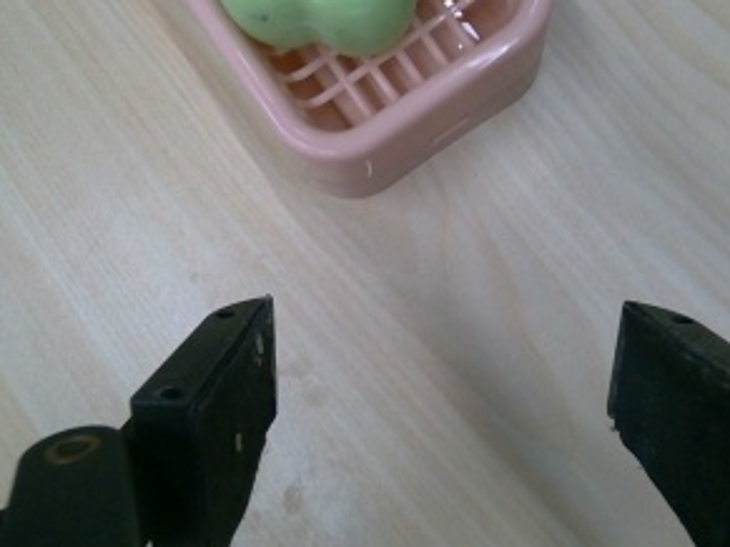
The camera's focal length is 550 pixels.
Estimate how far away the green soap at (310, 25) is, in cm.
14.2
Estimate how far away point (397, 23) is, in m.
0.136
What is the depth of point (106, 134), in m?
0.180
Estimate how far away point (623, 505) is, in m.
0.159
